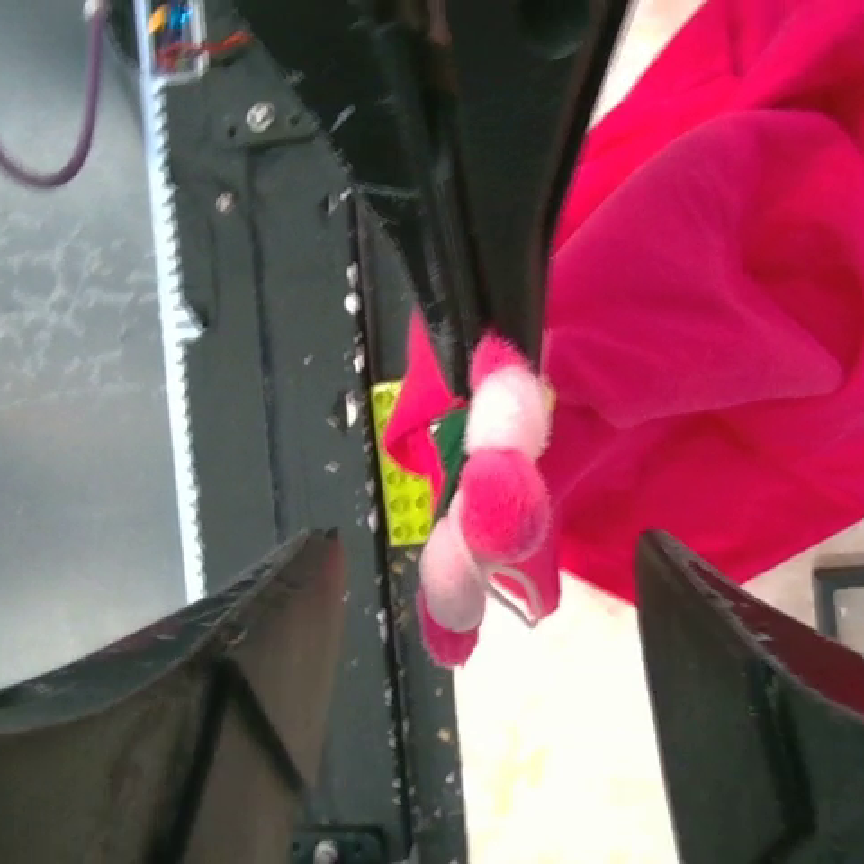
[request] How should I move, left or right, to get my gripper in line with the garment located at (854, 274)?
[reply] right
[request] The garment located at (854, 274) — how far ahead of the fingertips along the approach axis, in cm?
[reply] approximately 19.9 centimetres
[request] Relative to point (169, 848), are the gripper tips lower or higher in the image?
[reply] higher
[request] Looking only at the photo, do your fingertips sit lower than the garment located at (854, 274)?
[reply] yes
